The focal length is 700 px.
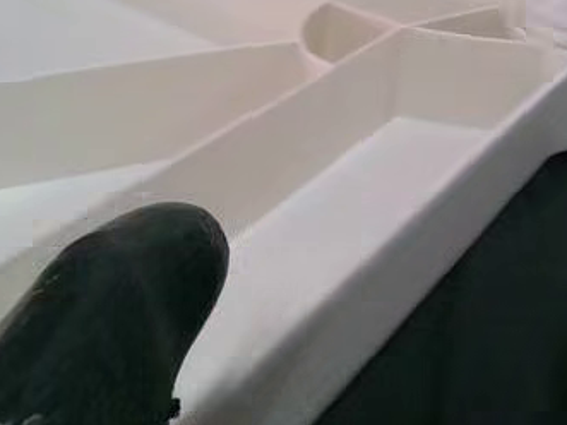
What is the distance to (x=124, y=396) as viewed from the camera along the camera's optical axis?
0.072 metres

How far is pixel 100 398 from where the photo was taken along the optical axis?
6.7cm

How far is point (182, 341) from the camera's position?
0.094 meters

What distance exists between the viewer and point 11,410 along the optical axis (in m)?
0.060

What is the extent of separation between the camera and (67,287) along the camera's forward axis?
0.245ft

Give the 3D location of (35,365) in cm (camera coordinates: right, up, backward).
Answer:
(-2.1, -1.3, -6.4)

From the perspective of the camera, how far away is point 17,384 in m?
0.062

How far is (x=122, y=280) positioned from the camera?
0.077 metres

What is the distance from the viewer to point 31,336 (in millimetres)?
68

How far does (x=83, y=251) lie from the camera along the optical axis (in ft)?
0.274
